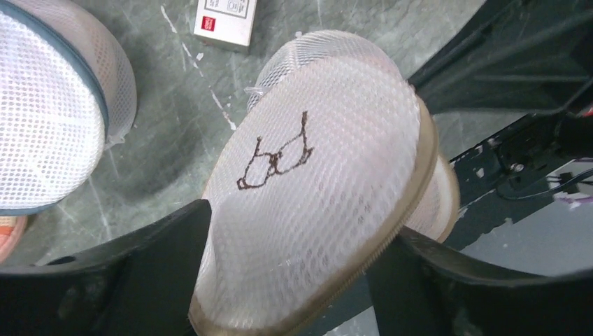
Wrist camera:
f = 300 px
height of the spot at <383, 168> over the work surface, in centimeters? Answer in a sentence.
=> It's 26.1 centimetres up.
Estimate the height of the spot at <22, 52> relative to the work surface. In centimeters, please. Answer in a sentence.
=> It's 13.2 centimetres up.
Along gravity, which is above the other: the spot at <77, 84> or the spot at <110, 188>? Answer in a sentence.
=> It's the spot at <77, 84>.
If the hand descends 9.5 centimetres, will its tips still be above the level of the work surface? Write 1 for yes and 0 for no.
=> 1
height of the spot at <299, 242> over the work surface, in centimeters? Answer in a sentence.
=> Its height is 25.4 centimetres.
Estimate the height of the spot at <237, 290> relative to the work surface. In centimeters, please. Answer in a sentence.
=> Its height is 24.6 centimetres.
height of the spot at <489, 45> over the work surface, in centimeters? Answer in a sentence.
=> It's 22.7 centimetres up.
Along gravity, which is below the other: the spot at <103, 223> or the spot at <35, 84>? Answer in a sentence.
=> The spot at <103, 223> is lower.
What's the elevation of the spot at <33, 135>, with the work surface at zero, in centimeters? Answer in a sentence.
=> It's 11.1 centimetres up.
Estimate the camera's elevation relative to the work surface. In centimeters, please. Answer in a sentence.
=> It's 35.5 centimetres up.
